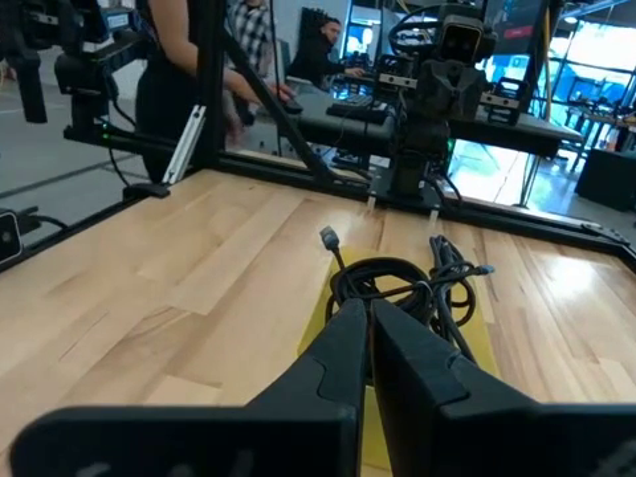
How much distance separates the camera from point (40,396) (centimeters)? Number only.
28.4

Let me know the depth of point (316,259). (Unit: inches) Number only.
20.6

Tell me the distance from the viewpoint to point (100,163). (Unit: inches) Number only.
126.7

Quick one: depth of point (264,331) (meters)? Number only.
0.379

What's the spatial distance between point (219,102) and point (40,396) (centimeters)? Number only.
56.9

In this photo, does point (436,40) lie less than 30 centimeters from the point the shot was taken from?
No

